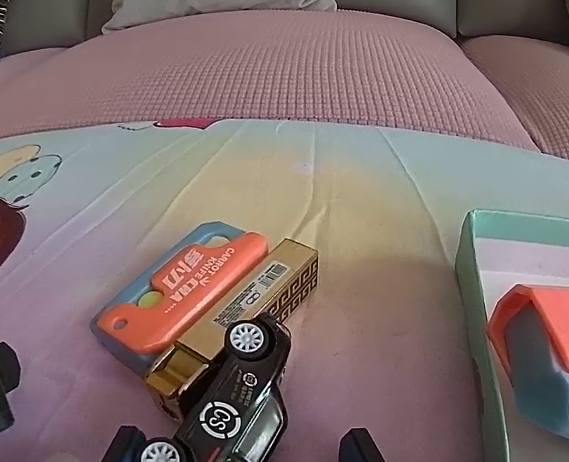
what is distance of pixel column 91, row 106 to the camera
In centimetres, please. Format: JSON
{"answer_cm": 39.5}
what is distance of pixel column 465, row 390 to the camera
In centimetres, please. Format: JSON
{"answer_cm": 13.5}
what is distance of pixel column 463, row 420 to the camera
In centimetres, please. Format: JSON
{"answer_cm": 12.6}
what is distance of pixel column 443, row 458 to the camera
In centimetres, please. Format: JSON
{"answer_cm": 11.6}
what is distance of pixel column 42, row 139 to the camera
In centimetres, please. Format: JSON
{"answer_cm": 32.6}
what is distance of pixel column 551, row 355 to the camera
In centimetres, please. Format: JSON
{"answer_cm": 9.4}
